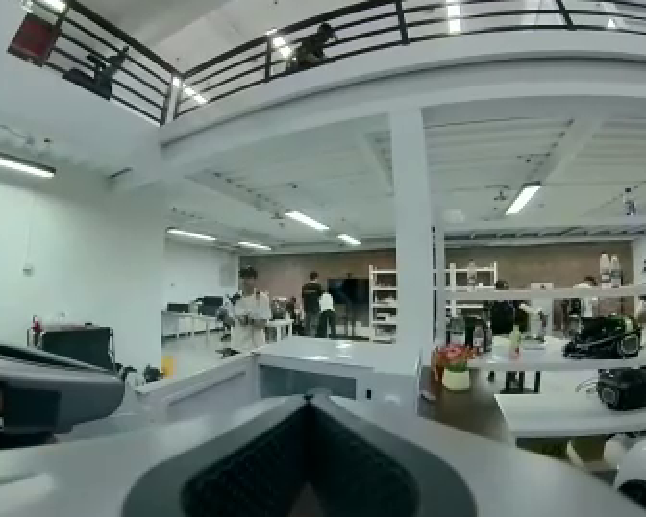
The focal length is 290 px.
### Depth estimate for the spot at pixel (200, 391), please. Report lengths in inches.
21 in

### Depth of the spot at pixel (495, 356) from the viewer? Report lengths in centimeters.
154 cm

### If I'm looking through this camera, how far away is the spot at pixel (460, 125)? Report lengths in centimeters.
219 cm

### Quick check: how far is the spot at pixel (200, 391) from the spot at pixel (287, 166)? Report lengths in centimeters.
293 cm

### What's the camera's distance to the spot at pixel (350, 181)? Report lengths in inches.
142 in

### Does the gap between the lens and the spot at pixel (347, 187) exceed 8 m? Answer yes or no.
no

